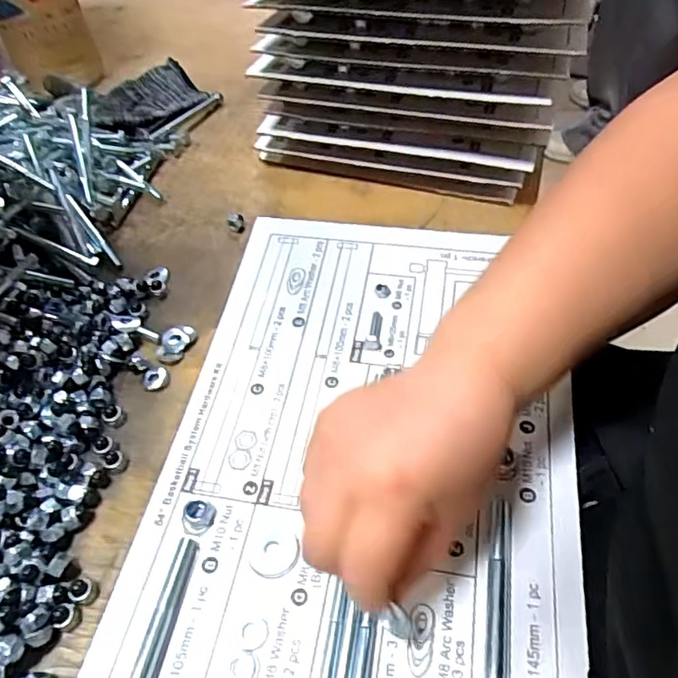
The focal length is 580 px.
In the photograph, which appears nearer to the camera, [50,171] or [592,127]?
[50,171]

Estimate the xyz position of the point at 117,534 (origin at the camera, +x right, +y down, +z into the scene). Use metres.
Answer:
(-0.127, 0.112, 0.330)

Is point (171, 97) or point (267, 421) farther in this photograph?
point (171, 97)

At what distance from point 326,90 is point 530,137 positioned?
0.543 ft

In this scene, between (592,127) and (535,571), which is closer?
(535,571)

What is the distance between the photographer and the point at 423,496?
226 millimetres

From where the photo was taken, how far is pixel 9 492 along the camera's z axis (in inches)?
12.84

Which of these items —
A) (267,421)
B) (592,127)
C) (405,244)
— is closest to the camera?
(267,421)

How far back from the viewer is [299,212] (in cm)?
50.1

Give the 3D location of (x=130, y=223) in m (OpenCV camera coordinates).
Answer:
(-0.185, -0.102, 0.508)

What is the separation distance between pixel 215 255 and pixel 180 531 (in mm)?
238

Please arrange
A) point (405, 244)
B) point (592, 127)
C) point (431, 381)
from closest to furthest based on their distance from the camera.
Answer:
point (431, 381) → point (405, 244) → point (592, 127)

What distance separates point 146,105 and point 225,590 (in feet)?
1.622

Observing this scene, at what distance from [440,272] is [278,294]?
0.402 ft

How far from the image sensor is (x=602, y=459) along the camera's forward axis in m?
0.342

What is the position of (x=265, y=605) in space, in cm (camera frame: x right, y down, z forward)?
(-3.8, 13.8, 29.7)

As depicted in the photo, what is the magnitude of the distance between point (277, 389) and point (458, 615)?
0.564 feet

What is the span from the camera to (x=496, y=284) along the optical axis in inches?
11.56

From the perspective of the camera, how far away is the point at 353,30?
0.433 m

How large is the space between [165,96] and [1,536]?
464mm

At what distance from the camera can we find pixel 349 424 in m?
0.251

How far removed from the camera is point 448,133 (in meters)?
0.464

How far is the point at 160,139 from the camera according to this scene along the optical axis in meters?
0.573
